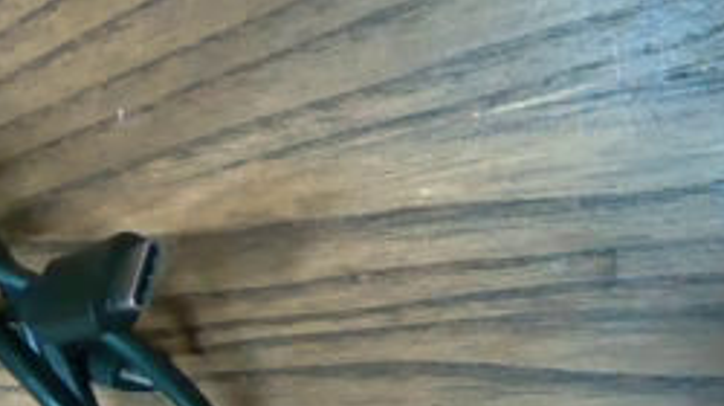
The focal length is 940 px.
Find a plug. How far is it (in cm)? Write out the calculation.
Location: (82, 300)
Edges: (20, 319), (158, 266)
Size in the image = √((158 - 20)² + (319 - 266)²) = 148 px
Real size ≈ 2.4 cm
Distance = focal length · real size / size in the image = 940 · 2.4 / 148 = 15.2 cm
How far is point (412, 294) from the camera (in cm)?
13.0
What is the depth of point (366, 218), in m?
0.132
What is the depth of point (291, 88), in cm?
13.5
